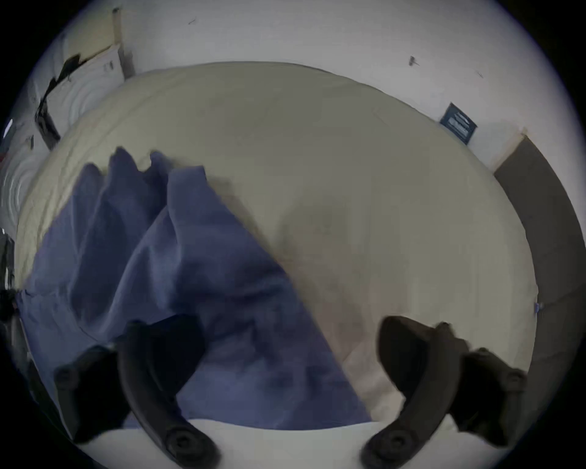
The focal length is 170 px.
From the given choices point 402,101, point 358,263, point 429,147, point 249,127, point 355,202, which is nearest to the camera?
point 358,263

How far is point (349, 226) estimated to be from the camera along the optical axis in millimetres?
120

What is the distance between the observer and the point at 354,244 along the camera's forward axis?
0.375 feet

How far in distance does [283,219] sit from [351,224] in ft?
0.160

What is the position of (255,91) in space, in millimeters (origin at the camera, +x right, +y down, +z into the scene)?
(-59, -227, 210)

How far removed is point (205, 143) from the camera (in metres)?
0.138

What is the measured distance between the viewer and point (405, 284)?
10.7 cm

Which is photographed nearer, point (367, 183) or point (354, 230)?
point (354, 230)

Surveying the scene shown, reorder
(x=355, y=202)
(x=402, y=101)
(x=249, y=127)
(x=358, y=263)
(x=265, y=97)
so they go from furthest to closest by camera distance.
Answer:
(x=402, y=101)
(x=265, y=97)
(x=249, y=127)
(x=355, y=202)
(x=358, y=263)

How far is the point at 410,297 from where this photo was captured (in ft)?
0.337

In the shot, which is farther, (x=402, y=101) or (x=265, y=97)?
(x=402, y=101)

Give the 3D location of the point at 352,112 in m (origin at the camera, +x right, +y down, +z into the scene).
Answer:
(0.093, -0.191, 0.218)

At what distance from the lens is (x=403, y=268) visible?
0.112 m

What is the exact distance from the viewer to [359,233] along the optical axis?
0.119 metres

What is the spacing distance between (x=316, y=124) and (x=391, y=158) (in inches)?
3.89

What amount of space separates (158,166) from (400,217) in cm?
20.1

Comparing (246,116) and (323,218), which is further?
(246,116)

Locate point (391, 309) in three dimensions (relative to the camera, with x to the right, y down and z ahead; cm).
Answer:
(6.6, 5.0, 9.8)

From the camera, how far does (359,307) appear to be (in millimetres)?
98

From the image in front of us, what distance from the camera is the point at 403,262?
0.114 metres

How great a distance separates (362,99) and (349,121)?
16.2cm

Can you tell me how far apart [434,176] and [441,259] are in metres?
0.136
